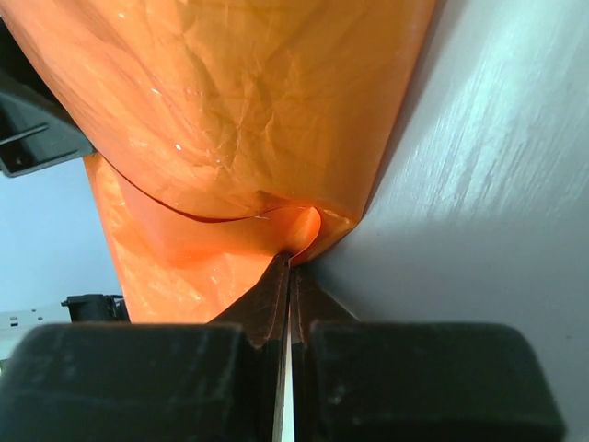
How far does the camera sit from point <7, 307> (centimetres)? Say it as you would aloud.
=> Seventy-nine centimetres
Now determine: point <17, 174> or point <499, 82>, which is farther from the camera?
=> Point <17, 174>
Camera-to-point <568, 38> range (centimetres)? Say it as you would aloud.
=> Six centimetres
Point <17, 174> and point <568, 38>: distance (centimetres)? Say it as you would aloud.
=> Thirty-one centimetres
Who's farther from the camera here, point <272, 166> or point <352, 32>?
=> Point <272, 166>
